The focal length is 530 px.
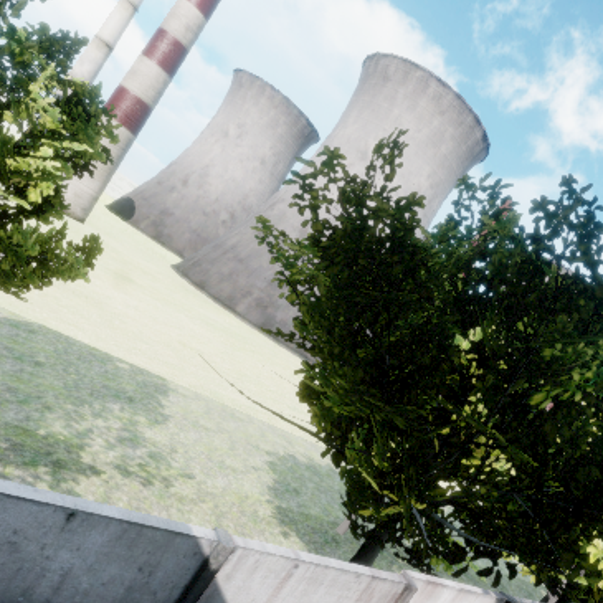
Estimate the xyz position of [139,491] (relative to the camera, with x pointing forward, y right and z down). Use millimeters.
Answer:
(13059, -3832, 4666)

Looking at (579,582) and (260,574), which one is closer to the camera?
(260,574)

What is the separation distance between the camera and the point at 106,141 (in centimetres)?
6367

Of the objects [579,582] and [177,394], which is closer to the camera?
[579,582]

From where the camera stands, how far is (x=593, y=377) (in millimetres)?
6337

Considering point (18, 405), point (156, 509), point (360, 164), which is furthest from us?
point (360, 164)

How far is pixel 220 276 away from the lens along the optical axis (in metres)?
75.8

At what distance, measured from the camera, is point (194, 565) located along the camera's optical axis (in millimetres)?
4643

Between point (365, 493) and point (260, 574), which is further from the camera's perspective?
point (365, 493)

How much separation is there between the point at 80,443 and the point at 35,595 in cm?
1038

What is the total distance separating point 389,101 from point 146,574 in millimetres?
83565

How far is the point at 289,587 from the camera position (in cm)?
524

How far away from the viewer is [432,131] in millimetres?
79538

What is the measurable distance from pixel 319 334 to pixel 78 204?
60033 millimetres

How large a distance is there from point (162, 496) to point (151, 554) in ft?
31.8

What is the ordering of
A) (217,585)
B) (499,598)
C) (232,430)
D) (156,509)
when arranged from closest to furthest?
(217,585), (499,598), (156,509), (232,430)

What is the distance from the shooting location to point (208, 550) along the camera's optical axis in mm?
4659

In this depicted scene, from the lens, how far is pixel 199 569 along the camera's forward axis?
4.68 metres

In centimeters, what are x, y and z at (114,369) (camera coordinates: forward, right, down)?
(2117, -688, 272)

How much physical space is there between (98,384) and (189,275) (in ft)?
198

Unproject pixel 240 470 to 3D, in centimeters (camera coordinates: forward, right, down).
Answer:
(1827, -203, 591)

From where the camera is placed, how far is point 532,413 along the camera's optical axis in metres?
10.3

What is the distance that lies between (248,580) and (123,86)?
6663 cm
